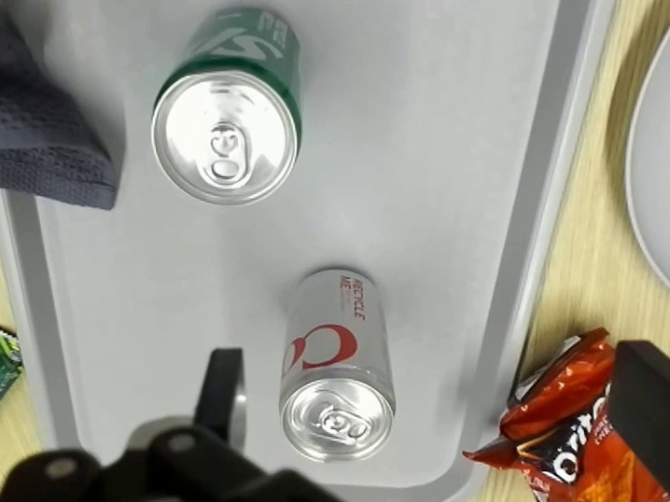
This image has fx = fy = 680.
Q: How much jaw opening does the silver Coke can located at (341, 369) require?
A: approximately 5.2 cm
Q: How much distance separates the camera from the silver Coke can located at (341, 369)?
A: approximately 31.6 cm
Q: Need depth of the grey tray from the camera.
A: approximately 40.6 cm
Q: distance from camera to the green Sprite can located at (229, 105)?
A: approximately 24.4 cm
